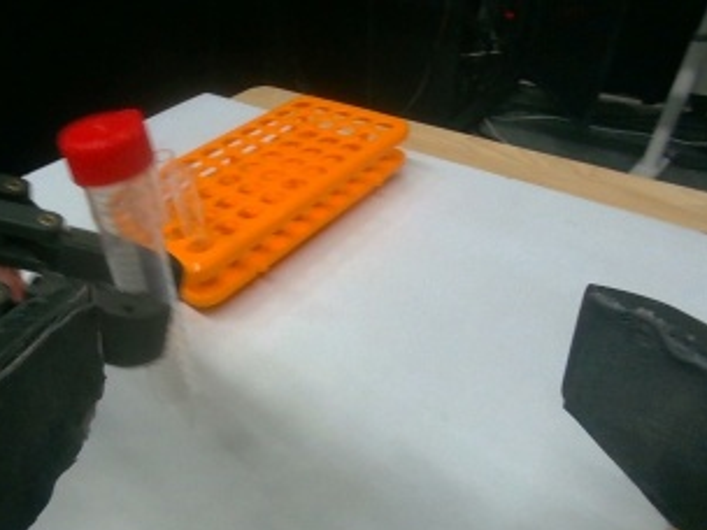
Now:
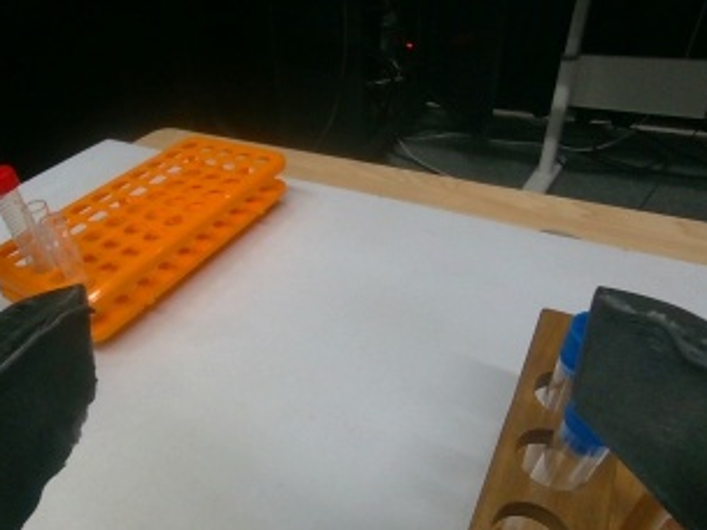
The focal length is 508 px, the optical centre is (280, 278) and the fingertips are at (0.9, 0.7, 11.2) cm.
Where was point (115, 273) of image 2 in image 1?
[230, 235]
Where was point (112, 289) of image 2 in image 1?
[227, 253]
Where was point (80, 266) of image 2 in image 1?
[197, 223]
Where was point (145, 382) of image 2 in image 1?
[254, 356]
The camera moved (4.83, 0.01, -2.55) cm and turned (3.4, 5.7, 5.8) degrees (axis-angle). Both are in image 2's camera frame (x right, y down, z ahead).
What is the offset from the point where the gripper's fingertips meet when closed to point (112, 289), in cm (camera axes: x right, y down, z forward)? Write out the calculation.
Same point in image 1: (227, 253)
Lens distortion: small
With the camera's turn undone = (227, 253) rotated by (-3.4, -5.7, -5.8) degrees = (175, 291)
Shift in x = 175 - 112 = 63 px
Pixels from centre = 175 - 280 = -105 px
Depth = (focal length * move right - pixels from centre * move ahead) / shift = (508 * 4.83 - (-105) * (-2.55)) / 63 = (2453.64 - 267.75) / 63 = 2185.89 / 63 = 34.7 cm
Right of the camera = (x - centre x) * depth / focal length = (112 - 280) * 34.7 / 508 = -11.5 cm
Down from the camera = (y - centre y) * depth / focal length = (289 - 278) * 34.7 / 508 = 0.8 cm
From the fingertips = (right, down, depth) - fingertips = (-11.5, 0.8, 34.7) - (0.9, 0.7, 11.2) = (-12.4, 0.1, 23.5) cm
If I closed now, would that point be between the fingertips? no
